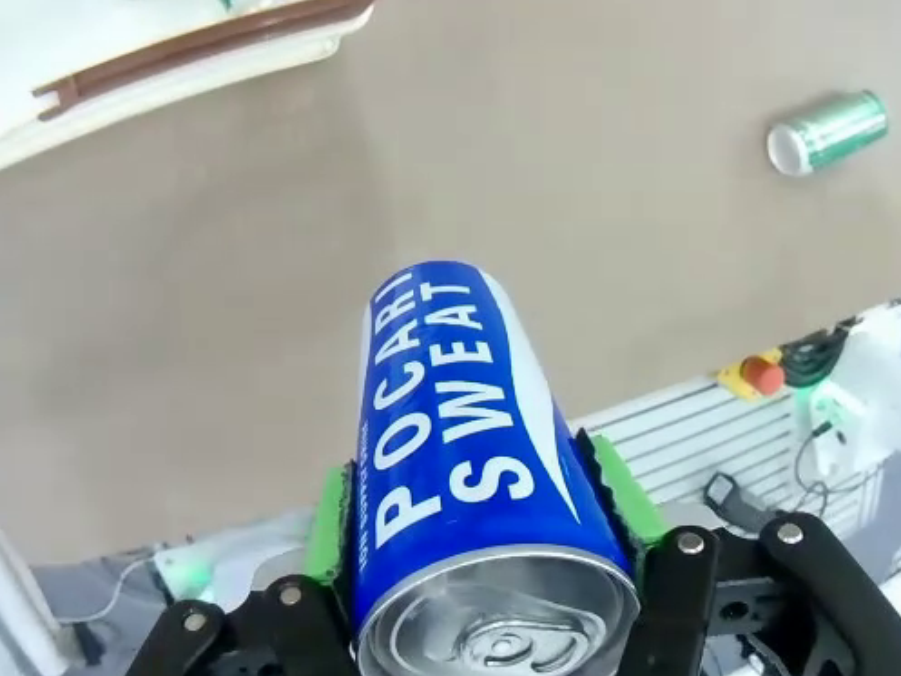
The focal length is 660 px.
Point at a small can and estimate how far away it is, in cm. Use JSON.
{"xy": [494, 588], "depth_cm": 10.5}
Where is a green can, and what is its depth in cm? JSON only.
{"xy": [849, 122], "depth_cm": 49.9}
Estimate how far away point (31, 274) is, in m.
0.432
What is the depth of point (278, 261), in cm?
47.2
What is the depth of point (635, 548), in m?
0.107
